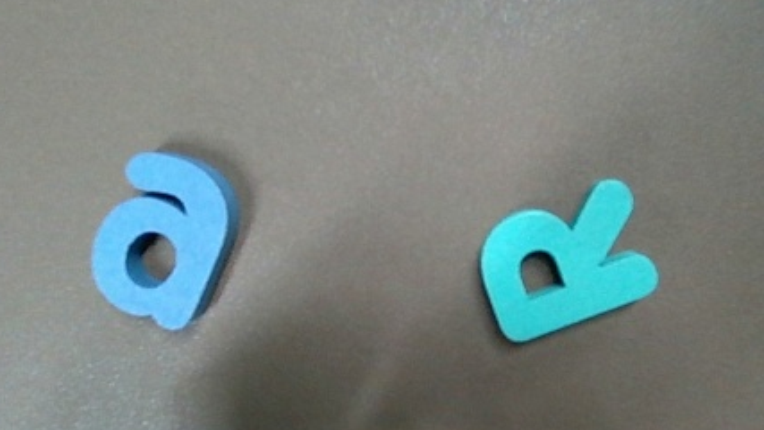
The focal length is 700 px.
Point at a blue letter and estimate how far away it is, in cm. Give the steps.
Location: (186, 205)
Edges: (133, 315), (198, 159)
Span in pixels = √((198 - 133)² + (315 - 159)²) = 169 px
Actual span ≈ 3.4 cm
Distance = focal length · actual span / span in pixels = 700 · 3.4 / 169 = 14.1 cm
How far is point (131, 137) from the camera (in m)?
0.14
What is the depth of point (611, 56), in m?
0.14
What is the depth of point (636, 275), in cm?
14.1
